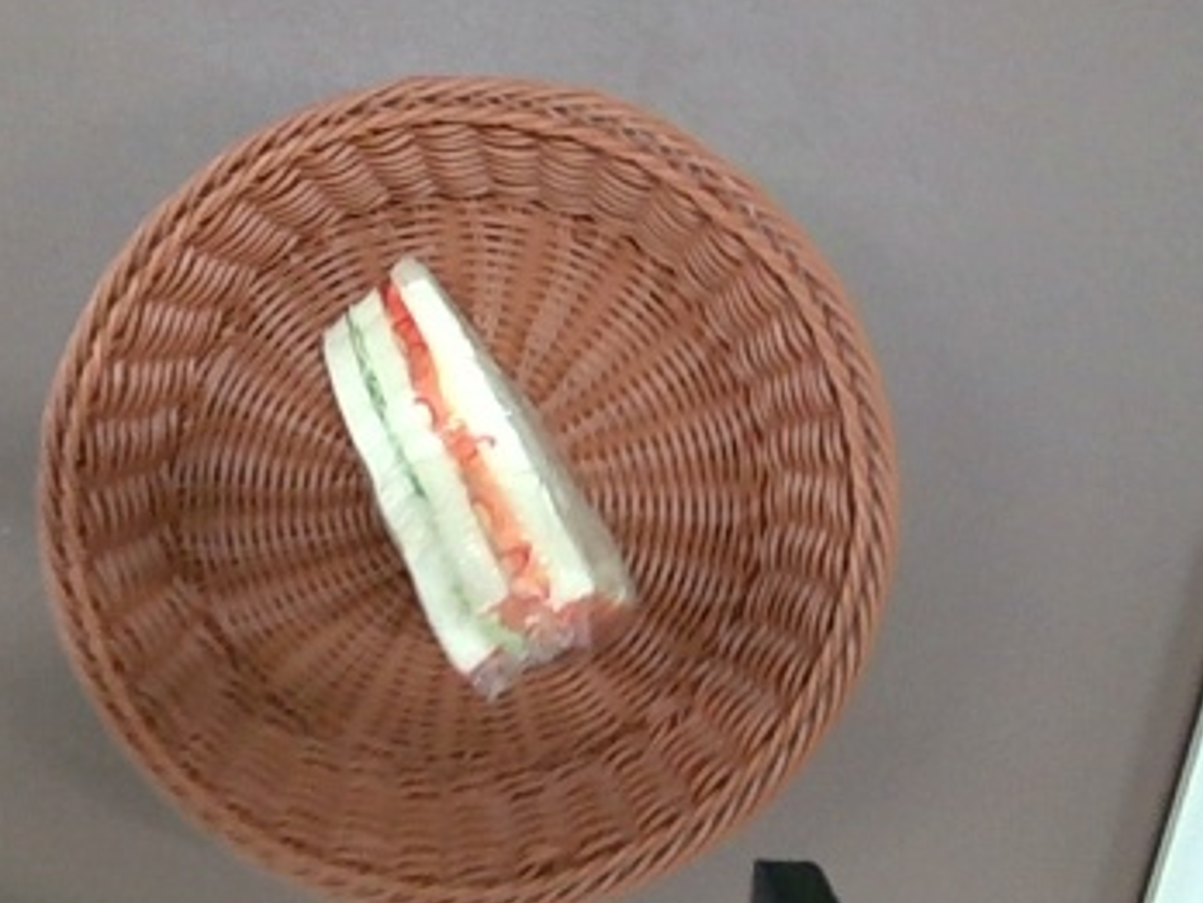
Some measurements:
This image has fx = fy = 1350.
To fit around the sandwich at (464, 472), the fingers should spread 6 centimeters.
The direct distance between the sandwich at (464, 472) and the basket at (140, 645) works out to 15 centimeters.
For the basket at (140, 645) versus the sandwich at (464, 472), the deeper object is the basket.
